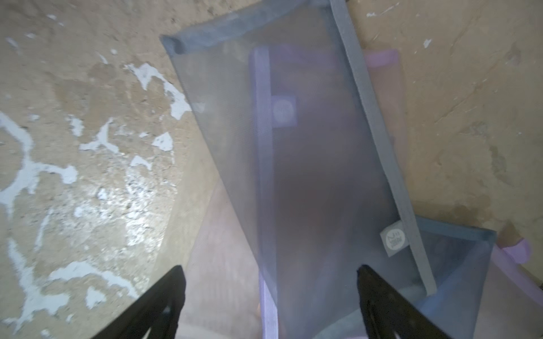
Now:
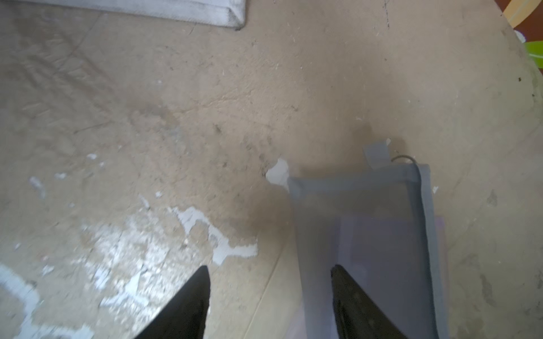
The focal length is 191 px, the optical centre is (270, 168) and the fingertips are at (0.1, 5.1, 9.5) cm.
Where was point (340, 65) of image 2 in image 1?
out of view
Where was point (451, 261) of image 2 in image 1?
[446, 129]
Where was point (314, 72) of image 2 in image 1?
out of view
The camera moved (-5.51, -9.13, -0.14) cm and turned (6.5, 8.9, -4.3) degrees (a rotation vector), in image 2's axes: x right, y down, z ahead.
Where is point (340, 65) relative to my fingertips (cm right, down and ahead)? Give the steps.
Same point in image 1: out of view, so can't triangulate
Depth ≈ 17.2 cm
Right of the camera ≈ 6.4 cm
Down from the camera ≈ -8.7 cm
Offset = (right, down, depth) − fingertips = (6.4, -8.7, 17.2) − (0.1, 5.1, 9.5) = (6.3, -13.8, 7.7) cm
Would closing now pinch that exact spot? no
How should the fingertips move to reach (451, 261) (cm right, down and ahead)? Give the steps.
Same point in image 1: (446, 129)
Lens distortion: small, but non-square pixels can throw off triangulation
Depth ≈ 19.7 cm
Right of the camera ≈ 18.8 cm
Down from the camera ≈ 8.9 cm
Offset = (right, down, depth) − fingertips = (18.8, 8.9, 19.7) − (0.1, 5.1, 9.5) = (18.7, 3.8, 10.2) cm
Would closing now pinch that exact spot? no
